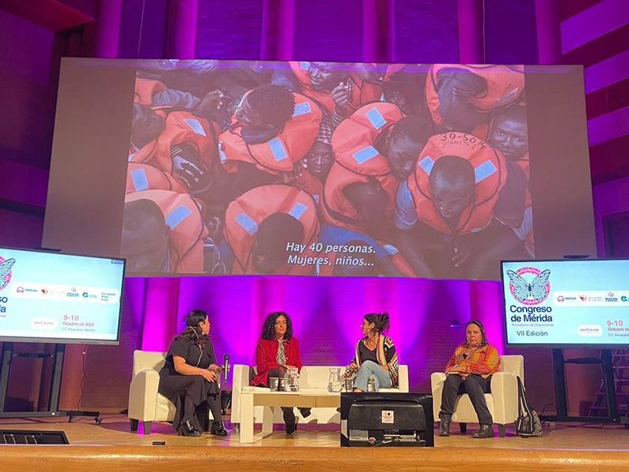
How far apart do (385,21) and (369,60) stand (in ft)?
1.73

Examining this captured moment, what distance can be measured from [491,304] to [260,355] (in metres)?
2.75

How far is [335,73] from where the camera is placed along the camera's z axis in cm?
589

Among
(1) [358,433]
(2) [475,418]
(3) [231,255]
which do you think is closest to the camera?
(1) [358,433]

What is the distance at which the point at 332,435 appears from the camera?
466cm

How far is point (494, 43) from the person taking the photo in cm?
698

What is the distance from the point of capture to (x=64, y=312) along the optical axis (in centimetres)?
522

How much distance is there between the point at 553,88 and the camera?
5.82 m

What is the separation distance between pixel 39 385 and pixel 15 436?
14.8ft

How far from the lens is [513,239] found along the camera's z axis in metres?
5.54

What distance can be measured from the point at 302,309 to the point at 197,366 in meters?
2.11

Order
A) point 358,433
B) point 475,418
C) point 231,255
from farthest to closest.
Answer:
1. point 231,255
2. point 475,418
3. point 358,433

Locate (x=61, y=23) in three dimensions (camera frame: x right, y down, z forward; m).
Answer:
(-2.78, -2.34, 6.84)

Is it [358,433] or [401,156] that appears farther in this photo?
[401,156]

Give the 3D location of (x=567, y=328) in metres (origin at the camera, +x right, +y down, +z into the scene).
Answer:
(2.10, 0.77, 5.06)

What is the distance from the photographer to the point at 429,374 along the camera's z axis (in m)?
6.33

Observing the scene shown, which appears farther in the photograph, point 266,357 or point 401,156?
point 401,156

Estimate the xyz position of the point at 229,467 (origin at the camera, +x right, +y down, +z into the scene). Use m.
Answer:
(-0.18, 0.49, 1.32)

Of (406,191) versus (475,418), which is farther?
(406,191)

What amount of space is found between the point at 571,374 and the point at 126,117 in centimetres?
525

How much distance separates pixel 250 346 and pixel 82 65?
3212 millimetres

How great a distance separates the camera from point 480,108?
5807 millimetres

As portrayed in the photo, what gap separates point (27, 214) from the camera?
656 centimetres
